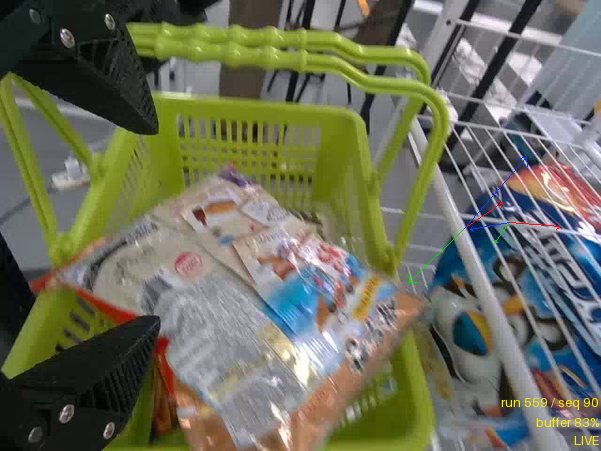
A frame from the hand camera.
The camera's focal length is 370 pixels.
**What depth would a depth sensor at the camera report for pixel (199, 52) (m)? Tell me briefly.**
About 0.19m from the camera.

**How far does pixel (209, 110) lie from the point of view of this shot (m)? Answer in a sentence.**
I'd say 0.40m.

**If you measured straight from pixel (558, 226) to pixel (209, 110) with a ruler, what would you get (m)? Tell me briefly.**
0.39m

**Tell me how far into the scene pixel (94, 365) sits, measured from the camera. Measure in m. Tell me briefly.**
Maybe 0.12m.

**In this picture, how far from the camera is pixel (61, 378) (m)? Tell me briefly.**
Estimated at 0.11m.

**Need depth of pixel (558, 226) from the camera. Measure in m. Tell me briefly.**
Roughly 0.39m.

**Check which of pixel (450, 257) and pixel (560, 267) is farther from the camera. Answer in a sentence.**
The farther one is pixel (450, 257).

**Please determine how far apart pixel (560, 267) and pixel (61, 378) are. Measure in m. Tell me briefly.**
approx 0.42m

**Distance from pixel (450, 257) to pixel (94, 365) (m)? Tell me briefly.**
Straight line: 0.46m.

